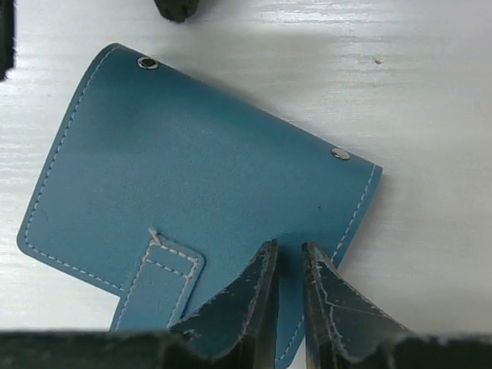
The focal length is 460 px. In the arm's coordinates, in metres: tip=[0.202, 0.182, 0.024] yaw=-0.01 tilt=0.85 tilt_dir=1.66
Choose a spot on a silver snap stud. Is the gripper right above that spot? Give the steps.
Silver snap stud: at (146, 62)
Going straight down, the gripper lands at: (290, 249)
Error right in the picture ≈ -0.050 m
Error up in the picture ≈ 0.063 m
Picture right, in the arm's axes = (cos(yaw), sin(yaw)) = (cos(-0.01), sin(-0.01)) = (1.000, -0.010)
Picture up, in the arm's axes = (-sin(yaw), cos(yaw)) = (0.010, 1.000)
Move = error right × picture right + error up × picture up = -0.050 × (1.000, -0.010) + 0.063 × (0.010, 1.000) = (-0.049, 0.064) m
New position = tip + move = (0.202, 0.182) + (-0.049, 0.064) = (0.153, 0.246) m
Length of the move = √((-0.049)² + 0.064²) = 0.081 m
Lined up (within 0.02 m)? 0.081 ≥ 0.02, so no
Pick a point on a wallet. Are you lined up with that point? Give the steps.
Wallet: at (183, 178)
Going straight down, the gripper lands at: (290, 249)
Error right in the picture ≈ -0.035 m
Error up in the picture ≈ 0.024 m
Picture right, in the arm's axes = (cos(yaw), sin(yaw)) = (cos(-0.01), sin(-0.01)) = (1.000, -0.010)
Picture up, in the arm's axes = (-sin(yaw), cos(yaw)) = (0.010, 1.000)
Move = error right × picture right + error up × picture up = -0.035 × (1.000, -0.010) + 0.024 × (0.010, 1.000) = (-0.035, 0.024) m
New position = tip + move = (0.202, 0.182) + (-0.035, 0.024) = (0.167, 0.206) m
Length of the move = √((-0.035)² + 0.024²) = 0.042 m
Lined up (within 0.02 m)? 0.042 ≥ 0.02, so no
